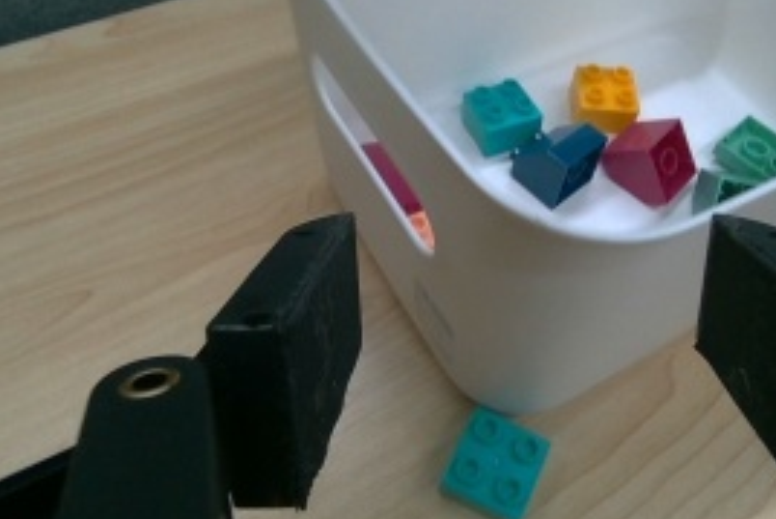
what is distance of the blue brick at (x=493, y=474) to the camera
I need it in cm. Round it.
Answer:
23 centimetres
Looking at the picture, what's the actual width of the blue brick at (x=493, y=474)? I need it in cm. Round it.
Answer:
3 centimetres
